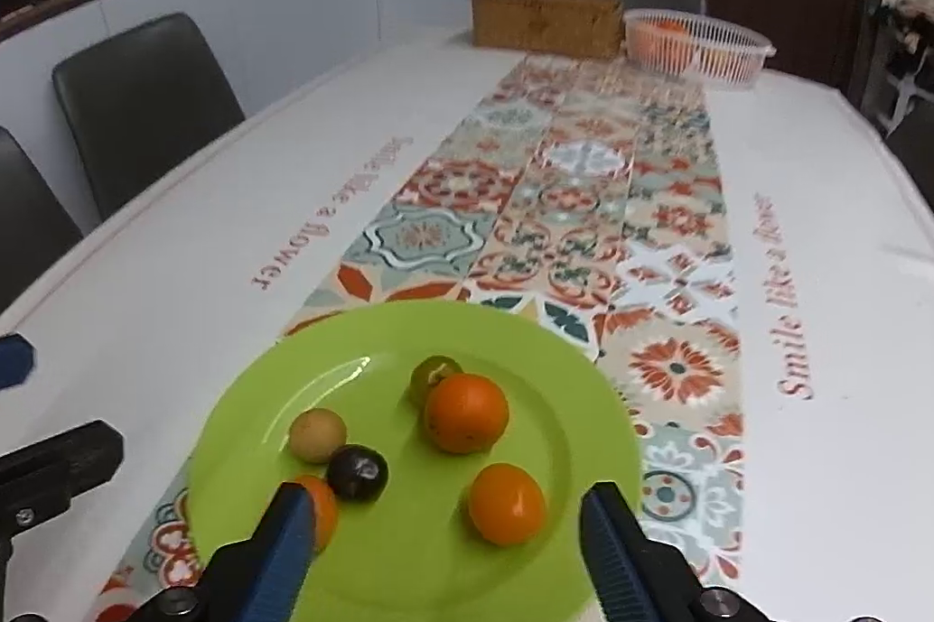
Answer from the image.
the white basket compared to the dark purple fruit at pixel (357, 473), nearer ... the dark purple fruit
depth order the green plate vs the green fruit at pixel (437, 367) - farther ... the green fruit
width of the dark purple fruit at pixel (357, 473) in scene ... 2.8 centimeters
